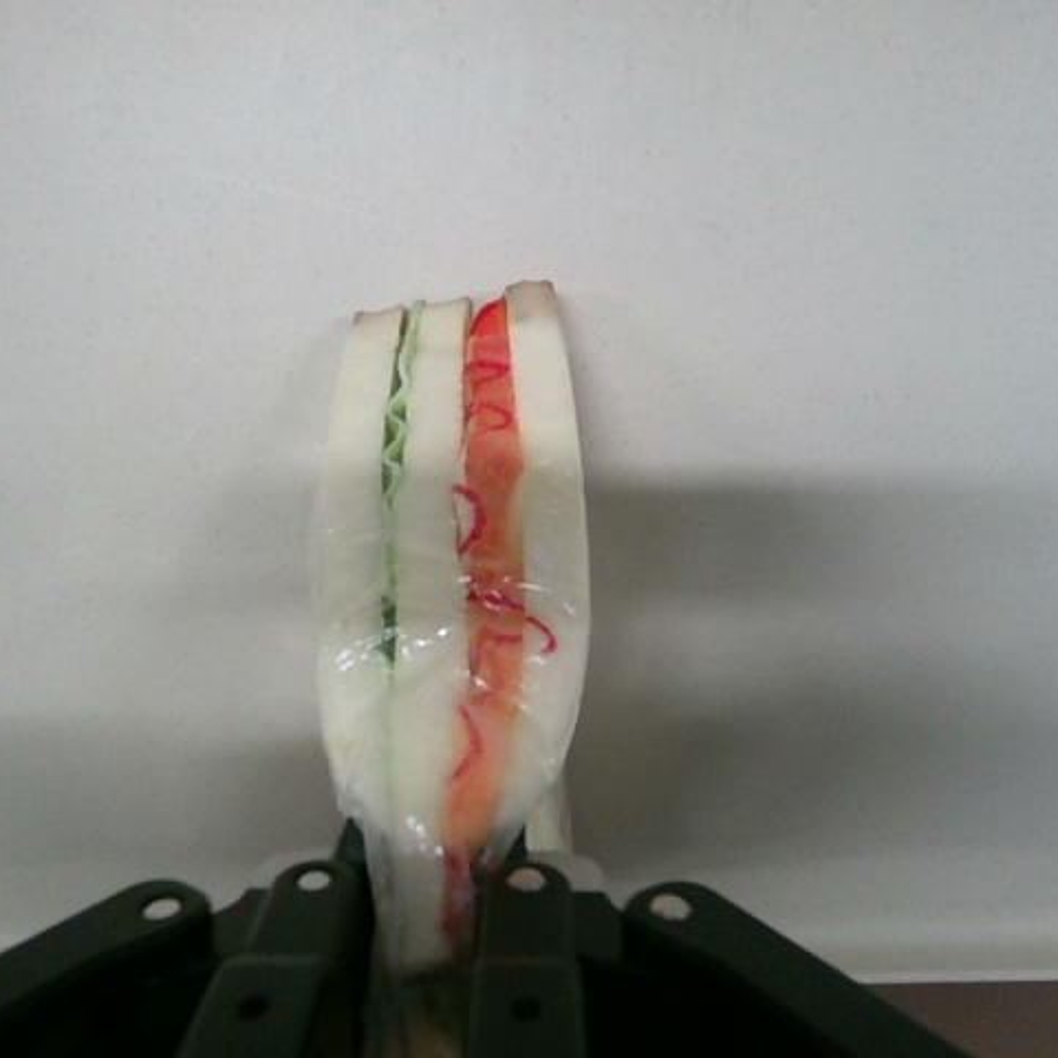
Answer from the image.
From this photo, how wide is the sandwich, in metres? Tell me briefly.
Something like 0.047 m.
